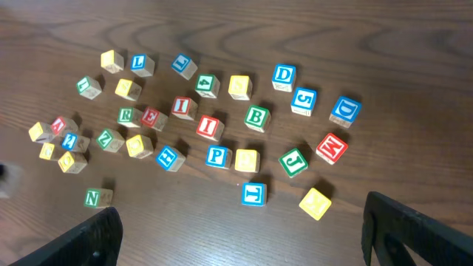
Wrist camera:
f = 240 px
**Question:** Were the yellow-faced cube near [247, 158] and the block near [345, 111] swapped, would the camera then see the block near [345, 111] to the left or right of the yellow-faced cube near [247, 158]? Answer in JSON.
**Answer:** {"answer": "left"}

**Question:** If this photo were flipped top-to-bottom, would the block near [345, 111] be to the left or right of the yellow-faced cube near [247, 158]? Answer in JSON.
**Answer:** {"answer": "right"}

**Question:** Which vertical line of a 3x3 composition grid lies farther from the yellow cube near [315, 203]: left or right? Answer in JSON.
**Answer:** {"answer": "left"}

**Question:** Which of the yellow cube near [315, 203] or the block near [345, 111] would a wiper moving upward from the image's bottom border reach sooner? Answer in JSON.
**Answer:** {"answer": "the yellow cube"}

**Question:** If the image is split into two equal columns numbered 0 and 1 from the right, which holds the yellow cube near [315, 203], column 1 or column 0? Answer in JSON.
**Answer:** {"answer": "column 0"}

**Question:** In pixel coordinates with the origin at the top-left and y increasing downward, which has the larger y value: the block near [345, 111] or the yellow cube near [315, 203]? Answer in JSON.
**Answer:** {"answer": "the yellow cube"}

